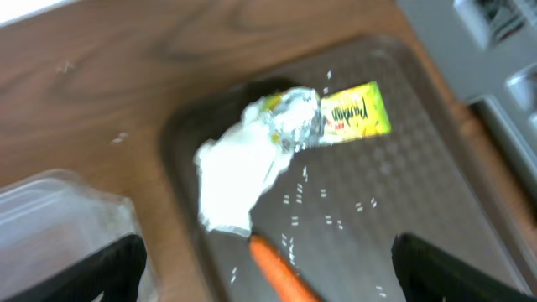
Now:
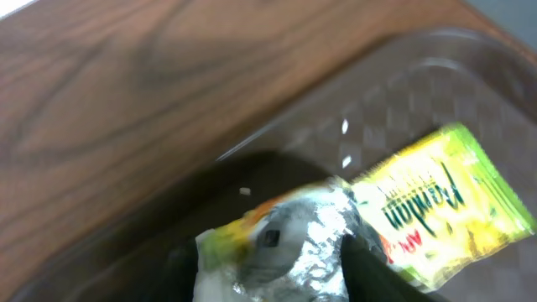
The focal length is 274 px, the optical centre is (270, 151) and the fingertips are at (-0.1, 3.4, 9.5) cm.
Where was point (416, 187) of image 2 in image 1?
[349, 106]
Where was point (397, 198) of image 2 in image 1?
[339, 109]
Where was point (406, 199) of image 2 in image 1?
[343, 110]
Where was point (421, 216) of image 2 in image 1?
[347, 118]
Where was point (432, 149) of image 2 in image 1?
[360, 91]
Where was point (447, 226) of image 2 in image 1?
[356, 124]
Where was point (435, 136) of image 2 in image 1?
[364, 85]
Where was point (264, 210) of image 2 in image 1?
[285, 93]
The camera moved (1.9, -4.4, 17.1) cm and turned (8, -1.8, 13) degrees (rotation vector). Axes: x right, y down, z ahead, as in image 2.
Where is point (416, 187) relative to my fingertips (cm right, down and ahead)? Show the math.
Match in image 1: (349, 106)
Lens distortion: small
Without the rotation = (349, 106) rotated by (-8, 1.8, -13) degrees = (349, 127)
Parallax in x = 349 − 416 = -67 px
Pixels from centre = 349 − 270 = 79 px
Depth = (focal length × move right − pixels from centre × move ahead) ÷ parallax = (274 × 1.9 − 79 × 17.1) ÷ (-67) = (520.6 − 1350.9) ÷ (-67) = -830.3 ÷ (-67) = 12.4 cm
Right of the camera = (x − centre x) × depth ÷ focal length = (416 − 270) × 12.4 ÷ 274 = 6.6 cm
Down from the camera = (y − centre y) × depth ÷ focal length = (187 − 151) × 12.4 ÷ 274 = 1.6 cm
From the fingertips = (right, down, depth) − fingertips = (6.6, 1.6, 12.4) − (-0.1, 3.4, 9.5) = (6.7, -1.8, 2.9) cm
Between the fingers? no
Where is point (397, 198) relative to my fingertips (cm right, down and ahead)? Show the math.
Match in image 1: (339, 109)
Lens distortion: small
Without the rotation = (339, 109) rotated by (-8, 1.8, -13) degrees = (340, 132)
Parallax in y = 132 − 198 = -66 px
Pixels from centre = 132 − 151 = -19 px
Depth = (focal length × move down − pixels from centre × move ahead) ÷ parallax = (274 × (-4.4) − (-19) × 17.1) ÷ (-66) = (-1205.6 − (-324.9)) ÷ (-66) = -880.7 ÷ (-66) = 13.3 cm
Right of the camera = (x − centre x) × depth ÷ focal length = (397 − 270) × 13.3 ÷ 274 = 6.2 cm
Down from the camera = (y − centre y) × depth ÷ focal length = (198 − 151) × 13.3 ÷ 274 = 2.3 cm
From the fingertips = (right, down, depth) − fingertips = (6.2, 2.3, 13.3) − (-0.1, 3.4, 9.5) = (6.3, -1.1, 3.8) cm
Between the fingers? no
